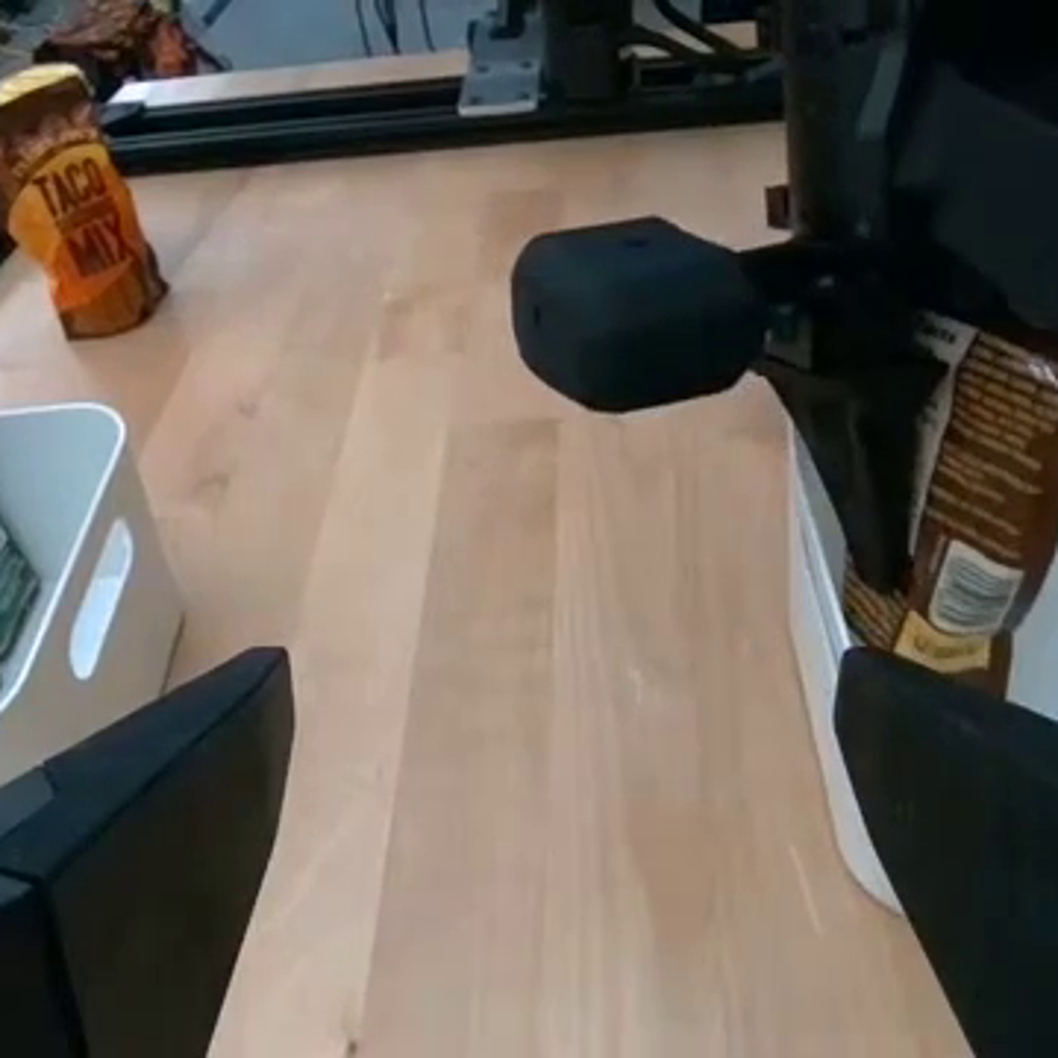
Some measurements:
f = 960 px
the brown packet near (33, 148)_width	6 cm
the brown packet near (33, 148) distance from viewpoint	45 cm
